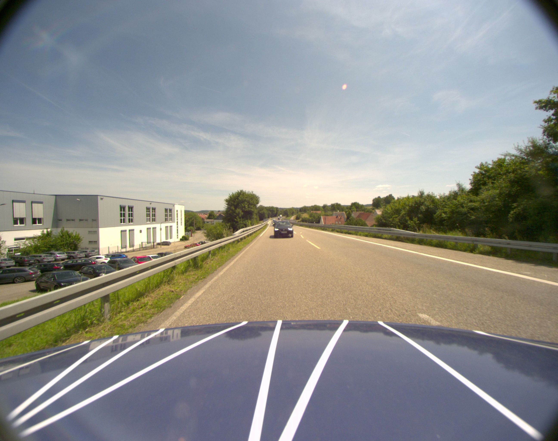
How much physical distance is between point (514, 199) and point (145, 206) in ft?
257

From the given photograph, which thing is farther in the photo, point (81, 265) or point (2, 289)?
point (81, 265)

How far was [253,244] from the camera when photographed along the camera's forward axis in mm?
13711

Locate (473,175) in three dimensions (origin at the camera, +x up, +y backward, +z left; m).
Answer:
(4.24, -17.71, -17.47)

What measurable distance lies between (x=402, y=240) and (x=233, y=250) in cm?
1246

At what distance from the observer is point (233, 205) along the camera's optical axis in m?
46.8

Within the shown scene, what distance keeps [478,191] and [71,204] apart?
243ft

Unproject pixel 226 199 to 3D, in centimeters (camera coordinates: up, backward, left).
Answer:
(584, -4924, 1350)

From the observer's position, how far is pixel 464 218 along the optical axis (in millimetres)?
15839

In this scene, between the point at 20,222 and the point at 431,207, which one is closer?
the point at 431,207

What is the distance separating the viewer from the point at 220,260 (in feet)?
26.8

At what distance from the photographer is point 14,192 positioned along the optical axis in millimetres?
39471

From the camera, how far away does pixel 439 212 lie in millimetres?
20590

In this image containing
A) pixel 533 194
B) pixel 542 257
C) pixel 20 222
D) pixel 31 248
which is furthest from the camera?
pixel 20 222

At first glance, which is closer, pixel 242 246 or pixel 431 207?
pixel 242 246

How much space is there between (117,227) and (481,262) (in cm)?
6884

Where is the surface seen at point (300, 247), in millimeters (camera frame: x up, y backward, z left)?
(-1506, -11991, -1233)

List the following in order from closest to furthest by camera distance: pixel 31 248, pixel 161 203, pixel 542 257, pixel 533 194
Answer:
pixel 542 257
pixel 533 194
pixel 31 248
pixel 161 203

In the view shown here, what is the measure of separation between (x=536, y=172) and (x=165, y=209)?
87095 mm

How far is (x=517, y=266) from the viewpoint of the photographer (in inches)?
286

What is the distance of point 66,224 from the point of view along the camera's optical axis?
1871 inches

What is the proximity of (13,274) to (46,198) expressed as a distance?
1589 inches

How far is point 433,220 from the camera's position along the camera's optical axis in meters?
23.5
